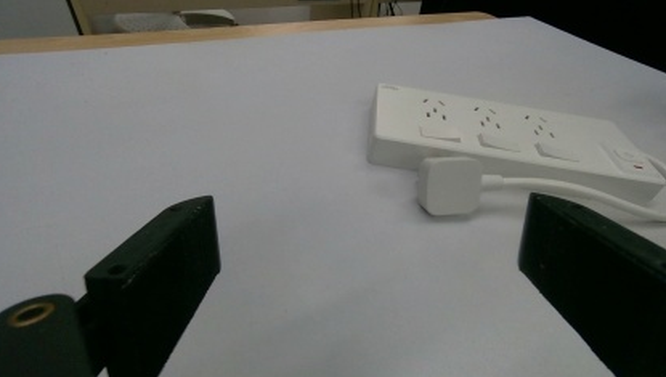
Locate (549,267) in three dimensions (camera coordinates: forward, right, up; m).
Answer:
(0.087, 0.054, -0.020)

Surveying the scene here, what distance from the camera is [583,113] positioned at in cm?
36.8

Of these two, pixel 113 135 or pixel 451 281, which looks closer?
pixel 451 281

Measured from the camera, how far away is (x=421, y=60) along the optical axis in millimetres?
423

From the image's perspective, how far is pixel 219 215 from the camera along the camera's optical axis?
209mm

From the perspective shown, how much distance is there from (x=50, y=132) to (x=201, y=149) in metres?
0.11

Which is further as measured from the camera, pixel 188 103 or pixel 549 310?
pixel 188 103

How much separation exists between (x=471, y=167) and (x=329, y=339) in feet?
0.43

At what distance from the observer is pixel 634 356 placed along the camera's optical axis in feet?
0.22

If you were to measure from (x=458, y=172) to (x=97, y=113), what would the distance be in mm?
273

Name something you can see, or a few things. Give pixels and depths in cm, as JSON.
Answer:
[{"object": "white plug", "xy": [448, 185], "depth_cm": 21.7}]

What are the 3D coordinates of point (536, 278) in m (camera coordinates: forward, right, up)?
(0.092, 0.054, -0.024)

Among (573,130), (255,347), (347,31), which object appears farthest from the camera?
(347,31)

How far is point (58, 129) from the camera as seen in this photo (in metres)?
0.25

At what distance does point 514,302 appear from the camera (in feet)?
0.61

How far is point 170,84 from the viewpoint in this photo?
1.031 feet

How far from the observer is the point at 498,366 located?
0.16 metres

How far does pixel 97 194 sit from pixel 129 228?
0.04m
